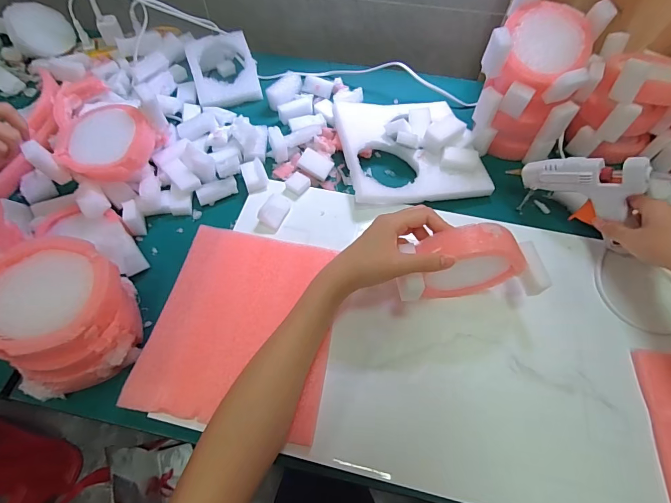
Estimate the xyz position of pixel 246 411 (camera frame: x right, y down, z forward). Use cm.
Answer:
(-7.0, 12.5, 29.5)

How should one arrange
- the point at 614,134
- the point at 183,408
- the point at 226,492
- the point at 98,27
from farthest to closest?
the point at 98,27, the point at 614,134, the point at 183,408, the point at 226,492

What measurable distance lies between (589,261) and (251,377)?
0.385 metres

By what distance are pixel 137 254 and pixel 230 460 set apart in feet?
0.821

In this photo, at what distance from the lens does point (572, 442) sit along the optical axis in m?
0.340

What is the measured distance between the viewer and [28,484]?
87.9cm

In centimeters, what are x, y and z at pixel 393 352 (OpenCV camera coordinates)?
(5.8, 10.1, 37.8)

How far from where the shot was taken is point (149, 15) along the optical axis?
1.973ft

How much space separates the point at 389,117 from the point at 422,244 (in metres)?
0.259

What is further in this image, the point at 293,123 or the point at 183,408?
the point at 293,123

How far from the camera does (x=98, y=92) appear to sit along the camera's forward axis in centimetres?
53.3

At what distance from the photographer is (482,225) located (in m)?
0.331

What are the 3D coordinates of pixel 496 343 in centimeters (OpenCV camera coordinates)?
(16.0, 9.1, 37.8)

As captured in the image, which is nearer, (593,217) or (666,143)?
(593,217)

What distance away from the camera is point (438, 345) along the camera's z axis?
15.05 inches

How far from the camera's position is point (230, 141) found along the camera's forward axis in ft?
1.705

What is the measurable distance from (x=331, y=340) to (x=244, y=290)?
0.345ft

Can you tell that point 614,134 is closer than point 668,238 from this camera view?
No

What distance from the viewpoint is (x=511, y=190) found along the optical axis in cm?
48.0

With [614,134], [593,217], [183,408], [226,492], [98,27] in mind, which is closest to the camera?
[226,492]

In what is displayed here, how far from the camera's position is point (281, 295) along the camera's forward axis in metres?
0.394

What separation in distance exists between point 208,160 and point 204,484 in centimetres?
34.9

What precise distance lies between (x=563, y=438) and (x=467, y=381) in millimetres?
93
